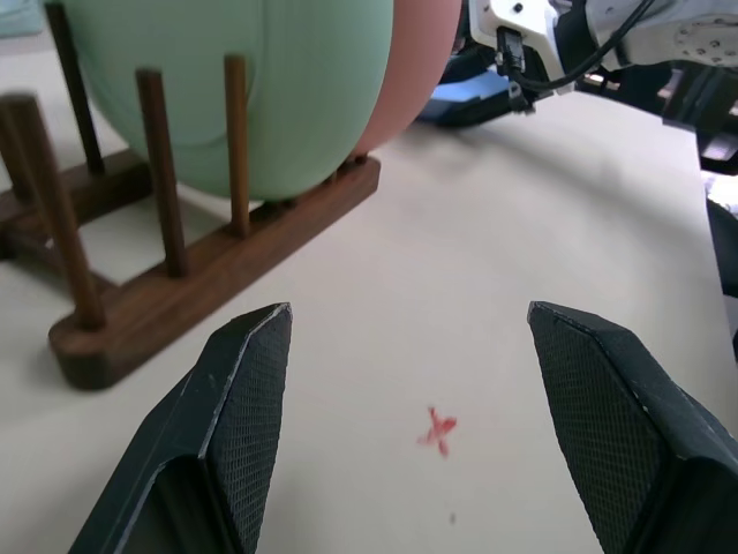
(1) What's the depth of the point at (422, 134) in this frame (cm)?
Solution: 40.1
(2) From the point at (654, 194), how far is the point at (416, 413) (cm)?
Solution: 32.4
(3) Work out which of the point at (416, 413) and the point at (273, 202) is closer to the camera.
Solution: point at (416, 413)
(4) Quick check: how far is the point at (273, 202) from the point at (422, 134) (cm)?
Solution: 21.1
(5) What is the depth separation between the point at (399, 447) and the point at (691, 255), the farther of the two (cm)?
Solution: 14.6
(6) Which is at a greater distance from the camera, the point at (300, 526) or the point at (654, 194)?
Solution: point at (654, 194)
